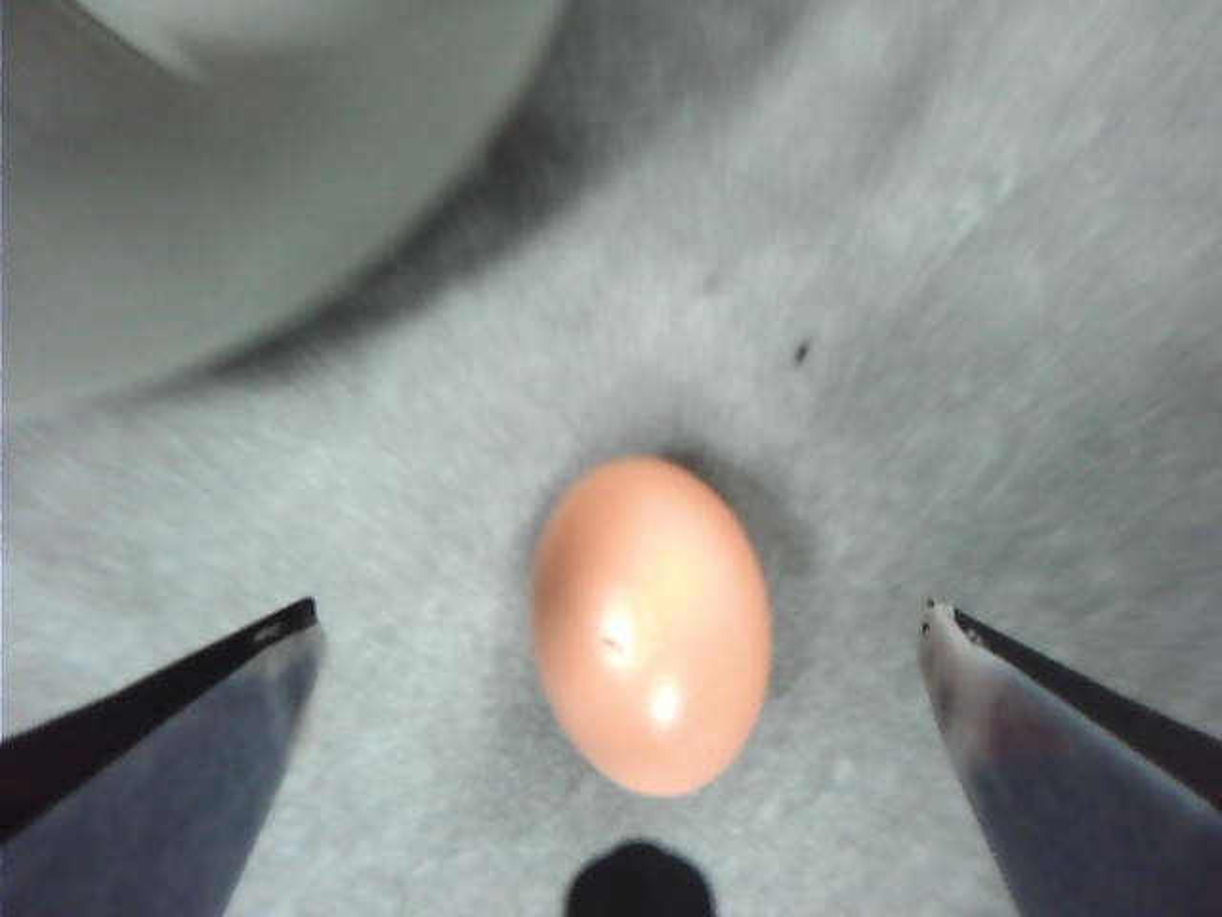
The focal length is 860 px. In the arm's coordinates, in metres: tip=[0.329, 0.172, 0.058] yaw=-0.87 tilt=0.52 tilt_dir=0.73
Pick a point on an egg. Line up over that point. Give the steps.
Egg: at (652, 619)
Where the gripper would land: (626, 617)
Offset right in the image ≈ 0.005 m
Offset up in the image ≈ 0.000 m
Image right, in the arm's axes = (cos(yaw), sin(yaw)) = (cos(-0.87), sin(-0.87)) = (0.645, -0.764)
Image up, in the arm's axes = (-sin(yaw), cos(yaw)) = (0.764, 0.645)
Move = offset right · image right + offset up · image up = 0.005 · (0.645, -0.764) + 0.000 · (0.764, 0.645) = (0.003, -0.004) m
Goal = tip + move = (0.329, 0.172) + (0.003, -0.004) = (0.332, 0.168) m
Length of the move = √(0.003² + (-0.004)²) = 0.005 m
Already lined up (within 0.02 m)? 0.005 < 0.02, so yes
